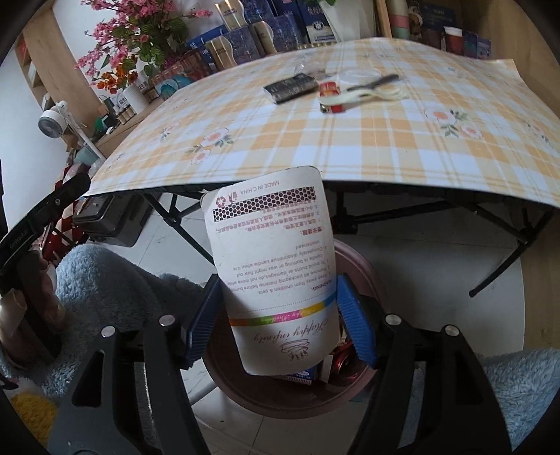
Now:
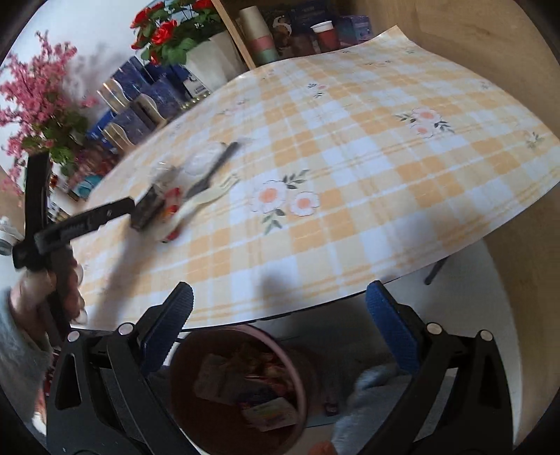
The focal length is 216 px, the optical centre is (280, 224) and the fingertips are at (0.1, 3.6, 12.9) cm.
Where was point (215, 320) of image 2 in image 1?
[405, 178]
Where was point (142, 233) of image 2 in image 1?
[283, 105]
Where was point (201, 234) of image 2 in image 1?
[375, 116]
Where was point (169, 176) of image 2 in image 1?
[317, 75]
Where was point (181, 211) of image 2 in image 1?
[349, 95]
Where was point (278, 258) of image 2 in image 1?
[461, 153]
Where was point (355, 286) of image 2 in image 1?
[516, 192]
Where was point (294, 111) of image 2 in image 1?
[442, 78]
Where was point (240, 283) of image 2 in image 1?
[430, 158]
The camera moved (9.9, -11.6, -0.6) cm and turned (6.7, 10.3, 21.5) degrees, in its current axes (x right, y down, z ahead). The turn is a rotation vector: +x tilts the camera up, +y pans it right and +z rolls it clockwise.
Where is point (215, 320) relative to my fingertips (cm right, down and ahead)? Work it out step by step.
Same point in image 1: (405, 178)
Lens distortion: too large to triangulate
Depth by eye: about 15.3 cm
Right of the camera: about -5.1 cm
Down from the camera: about 7.6 cm
From the fingertips = (right, down, depth) - fingertips = (-5.1, 7.6, 15.3) - (0.1, 3.6, 12.9) = (-5.2, 4.0, 2.4) cm
Between the fingers? no
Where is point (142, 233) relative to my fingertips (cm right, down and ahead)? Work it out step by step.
Same point in image 1: (283, 105)
Lens distortion: too large to triangulate
Depth by eye: about 25.9 cm
Right of the camera: about -19.3 cm
Down from the camera: about 1.3 cm
From the fingertips = (right, down, depth) - fingertips = (-19.3, 1.3, 25.9) - (0.1, 3.6, 12.9) = (-19.4, -2.3, 13.0) cm
Between the fingers? no
